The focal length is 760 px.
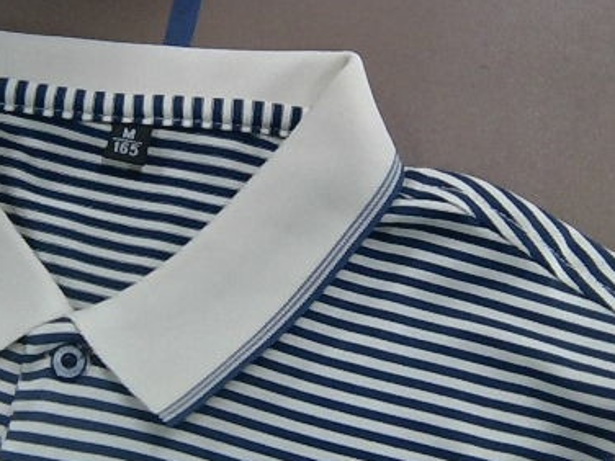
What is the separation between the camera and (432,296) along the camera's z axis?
24.8 cm

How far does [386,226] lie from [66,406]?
11.7 cm

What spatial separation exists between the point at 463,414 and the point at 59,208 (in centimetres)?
14.6

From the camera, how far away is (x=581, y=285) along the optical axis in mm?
250

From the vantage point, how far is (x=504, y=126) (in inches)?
10.33

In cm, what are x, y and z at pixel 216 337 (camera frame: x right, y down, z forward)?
(-2.8, 3.3, 23.4)

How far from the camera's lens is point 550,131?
263mm

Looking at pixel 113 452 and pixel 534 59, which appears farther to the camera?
pixel 534 59

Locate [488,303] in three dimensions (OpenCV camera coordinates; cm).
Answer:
(5.7, 2.3, 24.8)

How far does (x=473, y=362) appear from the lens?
0.244 meters

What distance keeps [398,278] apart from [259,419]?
0.063m

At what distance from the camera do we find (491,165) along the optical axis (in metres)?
0.260

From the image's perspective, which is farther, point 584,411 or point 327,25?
point 327,25

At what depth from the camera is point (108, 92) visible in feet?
0.827

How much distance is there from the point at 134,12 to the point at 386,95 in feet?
0.309

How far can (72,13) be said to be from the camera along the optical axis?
263 mm

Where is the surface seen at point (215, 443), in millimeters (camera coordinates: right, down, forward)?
(-29, 66, 233)

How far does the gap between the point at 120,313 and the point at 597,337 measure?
0.489 ft

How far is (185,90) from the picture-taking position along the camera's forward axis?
0.832 feet

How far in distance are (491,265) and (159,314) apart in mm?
107
